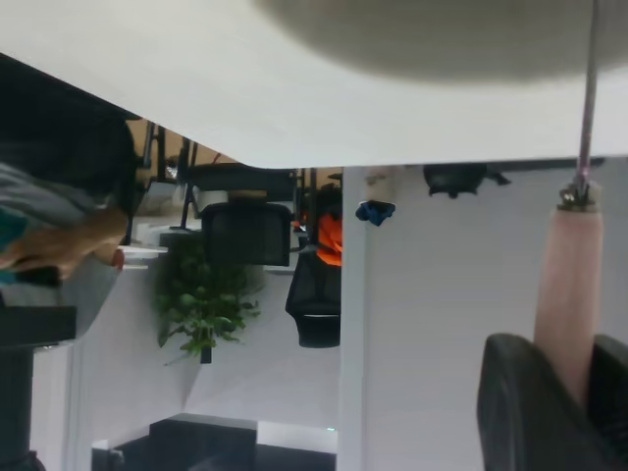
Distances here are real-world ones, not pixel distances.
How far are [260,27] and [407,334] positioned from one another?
4.279ft

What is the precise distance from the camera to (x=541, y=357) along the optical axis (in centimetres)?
11.3

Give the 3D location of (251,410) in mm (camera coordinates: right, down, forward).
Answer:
(-617, 1504, 5398)

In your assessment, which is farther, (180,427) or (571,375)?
(180,427)

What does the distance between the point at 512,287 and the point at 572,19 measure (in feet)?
3.982

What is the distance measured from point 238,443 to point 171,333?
4.508 ft

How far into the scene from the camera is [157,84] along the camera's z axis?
415 millimetres

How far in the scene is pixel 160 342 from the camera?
573.3 centimetres

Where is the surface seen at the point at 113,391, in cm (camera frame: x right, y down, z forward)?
(-167.4, 119.9, 489.6)

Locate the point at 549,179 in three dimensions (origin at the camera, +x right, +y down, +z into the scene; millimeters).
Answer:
(532, -149, 1410)

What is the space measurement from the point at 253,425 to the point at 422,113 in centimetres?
517.6

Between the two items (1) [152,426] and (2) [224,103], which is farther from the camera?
(1) [152,426]

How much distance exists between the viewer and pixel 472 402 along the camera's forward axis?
4.897 feet

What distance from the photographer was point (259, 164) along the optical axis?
2.153 ft

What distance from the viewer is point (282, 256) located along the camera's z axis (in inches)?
131.37

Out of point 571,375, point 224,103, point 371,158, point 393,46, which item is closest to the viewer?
point 571,375

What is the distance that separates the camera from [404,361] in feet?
5.106

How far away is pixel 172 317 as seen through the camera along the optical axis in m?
6.089

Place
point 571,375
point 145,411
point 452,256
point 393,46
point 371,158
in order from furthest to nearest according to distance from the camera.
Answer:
1. point 145,411
2. point 452,256
3. point 371,158
4. point 393,46
5. point 571,375

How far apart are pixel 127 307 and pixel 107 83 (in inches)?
196.00

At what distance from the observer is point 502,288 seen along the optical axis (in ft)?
4.797

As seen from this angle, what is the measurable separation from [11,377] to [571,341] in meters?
0.469
